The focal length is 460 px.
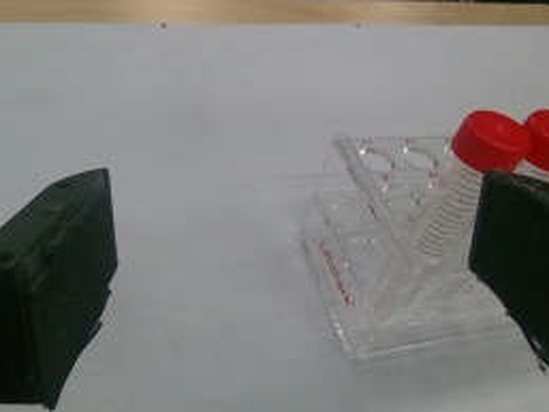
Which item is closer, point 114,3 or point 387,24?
point 114,3

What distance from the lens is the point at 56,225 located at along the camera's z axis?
73mm

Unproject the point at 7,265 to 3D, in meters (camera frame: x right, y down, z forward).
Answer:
(-0.037, 0.008, 0.061)

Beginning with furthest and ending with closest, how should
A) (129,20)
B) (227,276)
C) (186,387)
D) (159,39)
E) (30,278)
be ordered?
(129,20) → (159,39) → (227,276) → (186,387) → (30,278)

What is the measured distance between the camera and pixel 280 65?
39.1cm

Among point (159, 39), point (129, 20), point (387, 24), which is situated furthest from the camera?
point (387, 24)

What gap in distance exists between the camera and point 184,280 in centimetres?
23.2

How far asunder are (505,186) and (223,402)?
5.89 inches

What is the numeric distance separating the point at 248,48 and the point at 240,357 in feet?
0.92

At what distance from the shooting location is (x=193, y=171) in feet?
0.93

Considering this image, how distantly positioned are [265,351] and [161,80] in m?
0.22

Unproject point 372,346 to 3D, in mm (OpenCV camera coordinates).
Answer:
(46, 67, 226)

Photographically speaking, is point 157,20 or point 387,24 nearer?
point 157,20

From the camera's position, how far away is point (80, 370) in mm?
191

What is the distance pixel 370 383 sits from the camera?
0.22m

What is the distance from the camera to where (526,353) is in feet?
0.81

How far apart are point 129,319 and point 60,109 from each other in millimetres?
163

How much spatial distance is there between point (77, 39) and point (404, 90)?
27.5 cm

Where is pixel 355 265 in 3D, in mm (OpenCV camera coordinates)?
(38, 28, 225)

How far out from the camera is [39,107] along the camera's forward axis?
293 millimetres

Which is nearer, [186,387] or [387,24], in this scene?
[186,387]

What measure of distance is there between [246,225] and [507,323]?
149 millimetres

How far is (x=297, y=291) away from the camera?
24.2 cm
